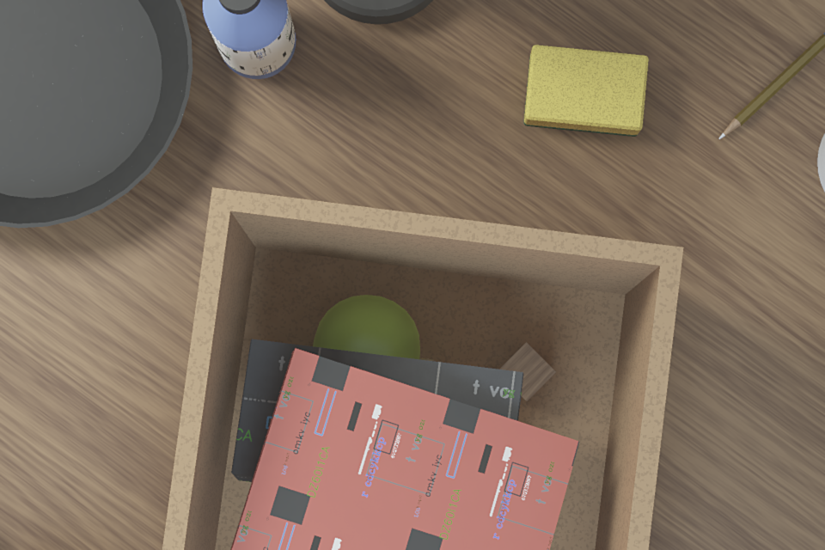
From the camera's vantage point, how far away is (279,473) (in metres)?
1.342

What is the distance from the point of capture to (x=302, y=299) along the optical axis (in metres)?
1.527

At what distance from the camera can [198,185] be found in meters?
1.538

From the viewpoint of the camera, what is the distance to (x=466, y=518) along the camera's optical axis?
1360 mm

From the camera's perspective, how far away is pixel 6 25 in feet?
5.068

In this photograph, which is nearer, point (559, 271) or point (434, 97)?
point (559, 271)

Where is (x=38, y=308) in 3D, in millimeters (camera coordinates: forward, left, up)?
(1529, 275, -24)

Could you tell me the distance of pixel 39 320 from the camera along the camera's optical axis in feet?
5.013

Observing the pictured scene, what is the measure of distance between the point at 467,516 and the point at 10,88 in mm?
480

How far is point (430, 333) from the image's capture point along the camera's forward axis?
152.4 cm

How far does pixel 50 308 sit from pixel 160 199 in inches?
4.46

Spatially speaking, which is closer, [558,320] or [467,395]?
[467,395]

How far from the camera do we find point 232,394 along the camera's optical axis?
1491mm

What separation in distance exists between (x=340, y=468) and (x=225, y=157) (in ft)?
0.981

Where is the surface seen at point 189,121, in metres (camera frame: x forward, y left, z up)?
(1.542, 0.165, 0.114)

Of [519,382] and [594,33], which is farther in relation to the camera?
[594,33]

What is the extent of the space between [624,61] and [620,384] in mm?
237
